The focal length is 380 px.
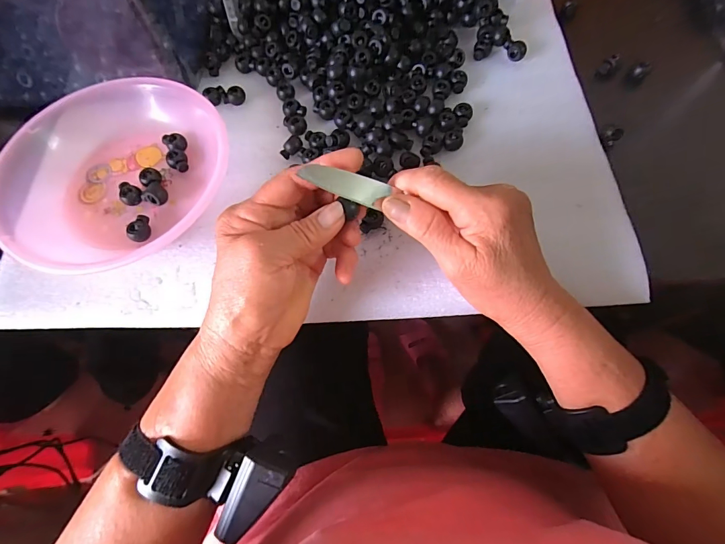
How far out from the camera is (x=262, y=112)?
1.236ft

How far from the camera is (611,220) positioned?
30.6 cm

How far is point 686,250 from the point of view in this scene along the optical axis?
60.0 centimetres

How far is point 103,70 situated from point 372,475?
45.0cm

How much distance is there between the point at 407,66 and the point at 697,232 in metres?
0.524

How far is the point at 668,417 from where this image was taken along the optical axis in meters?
0.250

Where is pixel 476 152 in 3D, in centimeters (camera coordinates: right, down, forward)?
(10.2, -10.7, 34.2)

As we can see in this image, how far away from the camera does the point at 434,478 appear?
325mm

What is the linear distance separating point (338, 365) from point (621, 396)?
297 millimetres

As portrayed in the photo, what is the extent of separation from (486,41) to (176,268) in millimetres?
362

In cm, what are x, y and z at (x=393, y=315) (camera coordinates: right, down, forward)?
(2.5, 3.4, 30.0)

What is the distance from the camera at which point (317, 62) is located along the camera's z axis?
36.9 centimetres

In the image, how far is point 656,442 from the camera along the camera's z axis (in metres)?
0.246

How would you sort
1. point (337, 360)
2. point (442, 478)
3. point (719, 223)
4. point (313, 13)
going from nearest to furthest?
point (442, 478) → point (313, 13) → point (337, 360) → point (719, 223)

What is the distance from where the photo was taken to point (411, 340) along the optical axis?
3.181ft

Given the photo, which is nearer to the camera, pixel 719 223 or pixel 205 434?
pixel 205 434

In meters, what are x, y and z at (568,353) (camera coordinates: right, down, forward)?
(0.132, 0.052, 0.244)

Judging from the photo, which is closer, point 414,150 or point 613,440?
point 613,440

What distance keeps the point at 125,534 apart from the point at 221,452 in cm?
6.6

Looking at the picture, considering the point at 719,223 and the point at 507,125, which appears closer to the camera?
the point at 507,125

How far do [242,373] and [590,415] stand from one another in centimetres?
23.3

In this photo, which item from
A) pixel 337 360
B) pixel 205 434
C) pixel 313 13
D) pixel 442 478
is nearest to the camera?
pixel 205 434

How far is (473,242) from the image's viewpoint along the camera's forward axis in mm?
232
